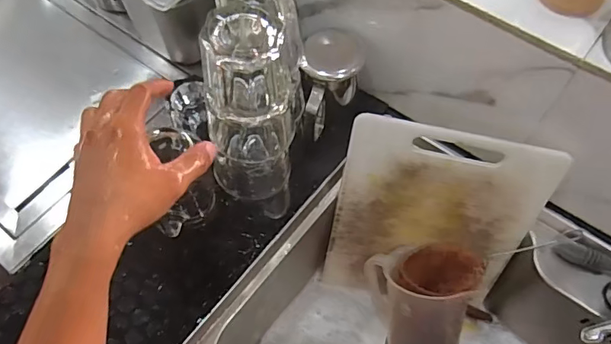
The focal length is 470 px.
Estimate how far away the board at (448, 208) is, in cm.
63.8
